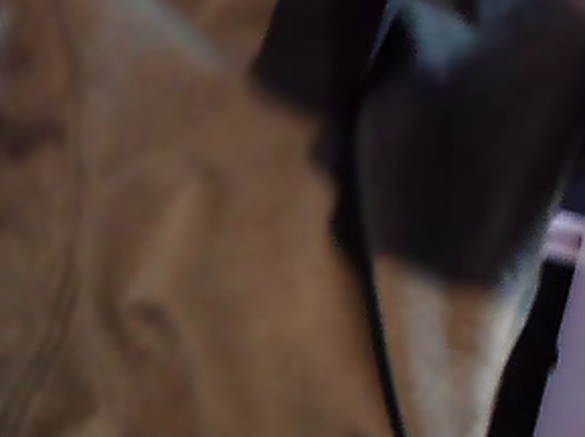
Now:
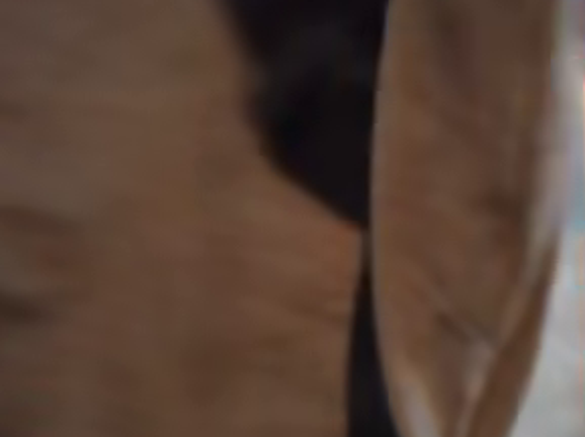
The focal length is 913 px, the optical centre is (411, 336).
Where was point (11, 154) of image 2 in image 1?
out of view
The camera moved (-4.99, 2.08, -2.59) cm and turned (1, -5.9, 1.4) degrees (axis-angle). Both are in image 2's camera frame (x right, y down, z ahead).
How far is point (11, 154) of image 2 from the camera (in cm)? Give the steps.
In image 1: out of view, so can't triangulate
Depth ≈ 26.3 cm
